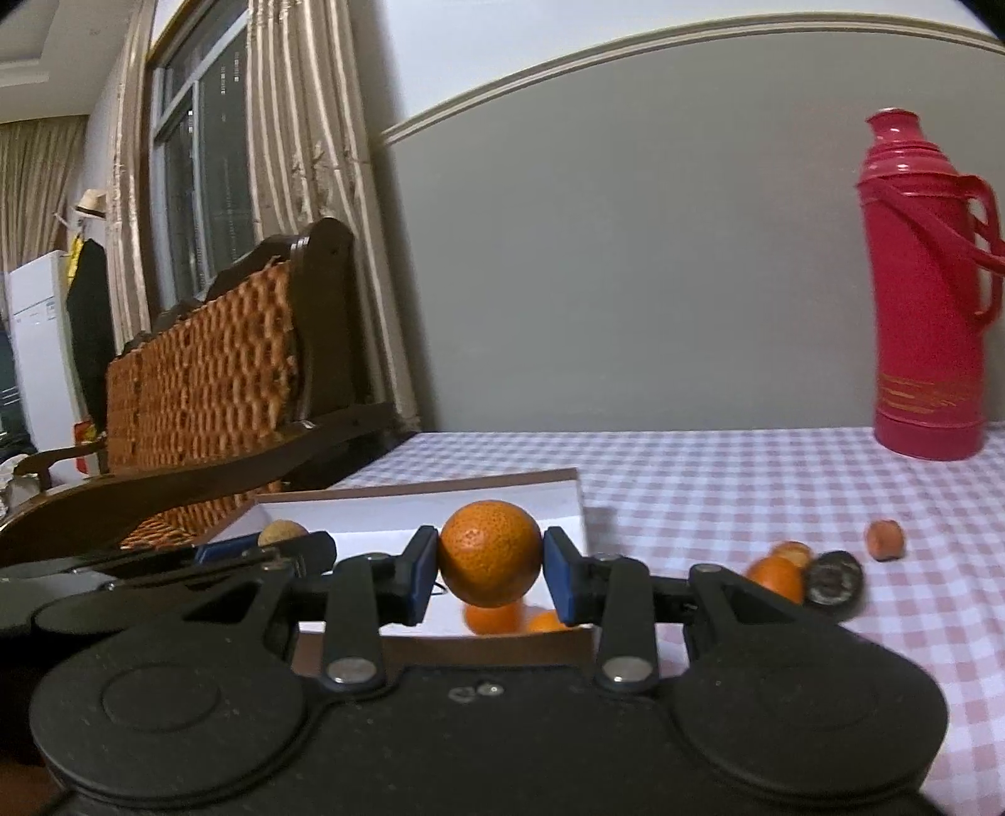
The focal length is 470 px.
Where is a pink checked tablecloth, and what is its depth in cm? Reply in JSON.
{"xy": [754, 477], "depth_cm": 38.6}
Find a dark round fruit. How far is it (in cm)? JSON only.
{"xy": [834, 578], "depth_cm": 19.3}
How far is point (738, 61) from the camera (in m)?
0.40
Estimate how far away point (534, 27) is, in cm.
53.4
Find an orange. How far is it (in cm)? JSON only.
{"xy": [490, 553], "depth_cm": 12.6}
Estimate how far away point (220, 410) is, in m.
0.79
